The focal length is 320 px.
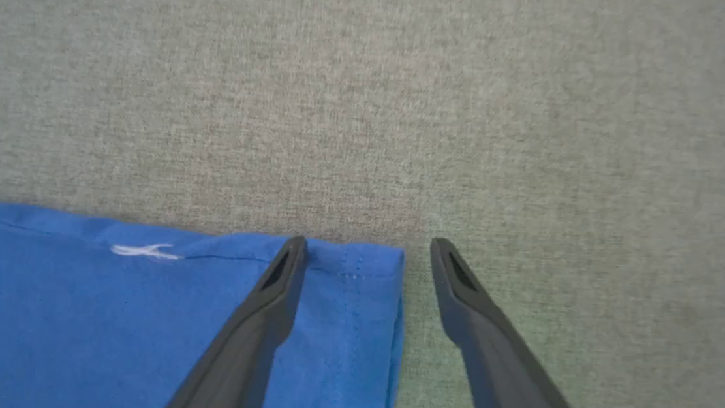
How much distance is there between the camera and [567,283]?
118 mm

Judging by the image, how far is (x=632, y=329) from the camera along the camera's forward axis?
117mm

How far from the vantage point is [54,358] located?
4.36 inches

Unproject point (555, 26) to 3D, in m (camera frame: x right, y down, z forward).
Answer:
(0.081, -0.075, 0.131)

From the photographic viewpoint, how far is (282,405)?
110mm

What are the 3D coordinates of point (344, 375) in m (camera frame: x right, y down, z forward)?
(-0.006, 0.059, 0.109)

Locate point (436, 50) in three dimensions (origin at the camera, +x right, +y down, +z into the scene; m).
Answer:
(0.030, -0.062, 0.129)

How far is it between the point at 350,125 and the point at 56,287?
0.400 ft

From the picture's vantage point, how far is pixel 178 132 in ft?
0.405

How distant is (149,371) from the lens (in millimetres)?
110

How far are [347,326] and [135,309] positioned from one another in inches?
2.94

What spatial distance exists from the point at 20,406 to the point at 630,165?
0.810 feet

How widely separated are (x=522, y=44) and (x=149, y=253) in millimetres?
164

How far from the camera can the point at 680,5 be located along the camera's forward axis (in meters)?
0.135

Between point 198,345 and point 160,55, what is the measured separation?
11.2cm

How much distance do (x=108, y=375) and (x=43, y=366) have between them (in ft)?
0.083

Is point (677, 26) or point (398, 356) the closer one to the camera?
point (398, 356)

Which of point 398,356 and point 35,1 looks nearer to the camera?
point 398,356

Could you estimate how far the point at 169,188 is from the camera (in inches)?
4.74

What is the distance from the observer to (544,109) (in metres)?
0.126
